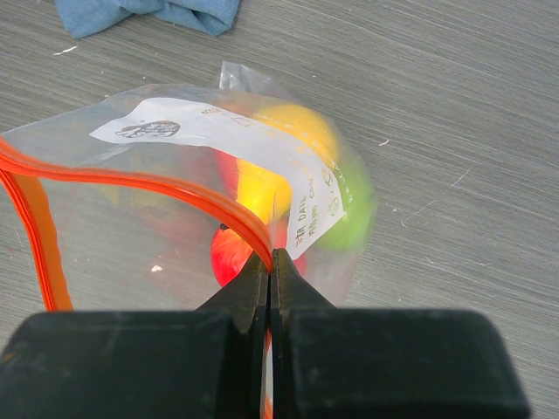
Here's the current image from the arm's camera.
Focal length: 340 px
From the viewpoint of this photo, point (270,22) is 14.0 inches away.
The straight-line distance between point (479,369) and point (530,104) is 17.6 inches.
The range from the camera to point (383,50) is 14.2 inches.
Along the camera's viewing axis, point (530,104) is 14.6 inches out.
